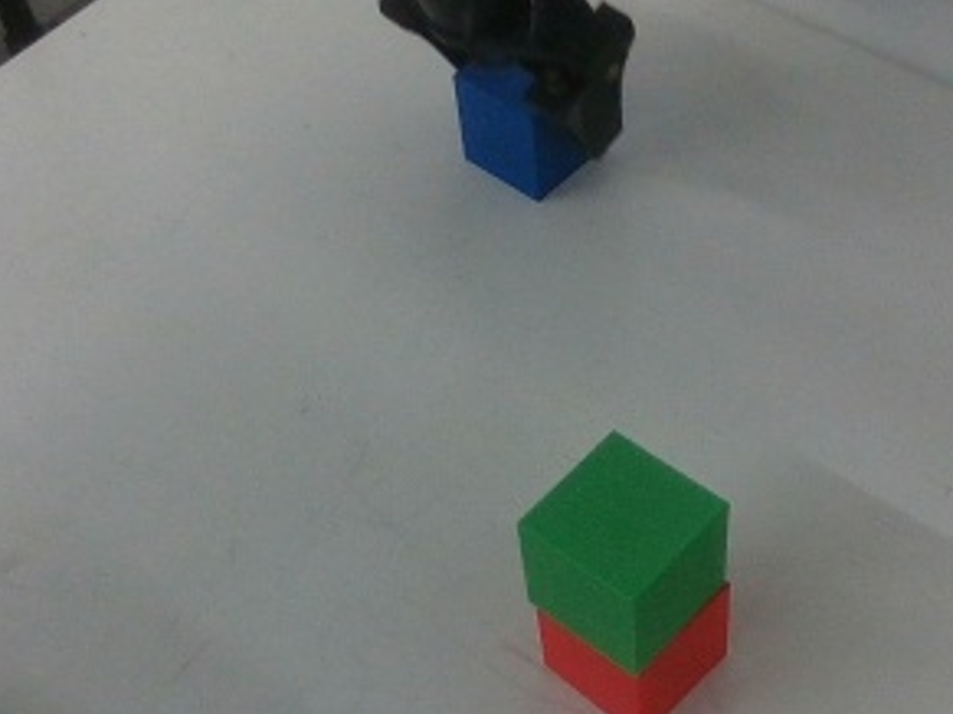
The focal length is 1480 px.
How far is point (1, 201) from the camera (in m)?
0.75
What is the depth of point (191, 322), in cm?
68.4
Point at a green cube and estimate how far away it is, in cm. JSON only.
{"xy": [623, 532], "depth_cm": 47.4}
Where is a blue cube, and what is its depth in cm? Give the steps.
Position in the image: (519, 129)
Opposite edges: (465, 66), (550, 191)
Apparent span = sqrt((550 - 465)^2 + (191 - 66)^2) = 151 px
Real span: about 6.9 cm
Distance = focal length * real span / apparent span = 1480 * 6.9 / 151 = 67.6 cm
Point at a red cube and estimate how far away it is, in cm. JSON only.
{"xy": [640, 663], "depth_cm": 49.7}
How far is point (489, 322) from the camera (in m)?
0.67
